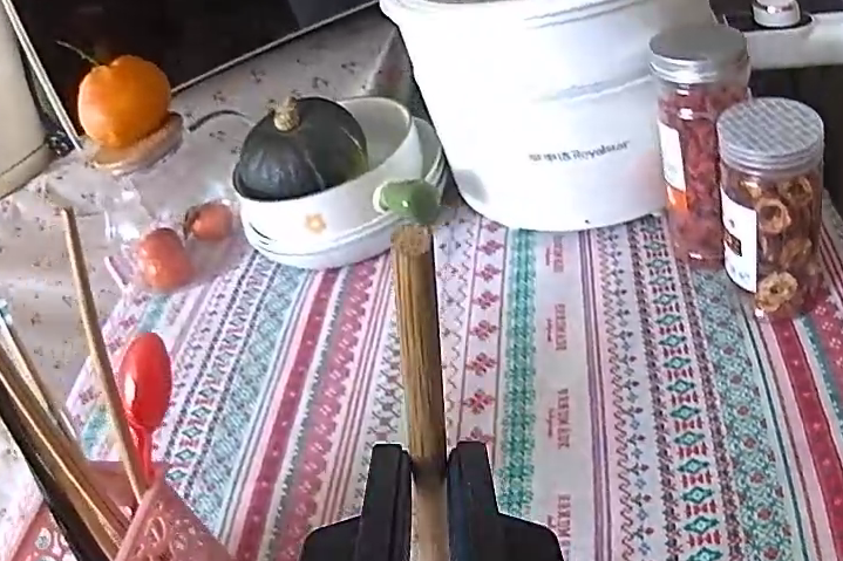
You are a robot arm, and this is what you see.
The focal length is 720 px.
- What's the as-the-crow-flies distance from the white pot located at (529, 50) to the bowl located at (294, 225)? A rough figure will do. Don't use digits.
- Twenty-one centimetres
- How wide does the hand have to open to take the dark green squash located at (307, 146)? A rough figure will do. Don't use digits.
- Ten centimetres
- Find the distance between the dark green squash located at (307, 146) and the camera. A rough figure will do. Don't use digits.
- Fifty-two centimetres
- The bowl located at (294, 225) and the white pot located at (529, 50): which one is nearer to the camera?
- The white pot
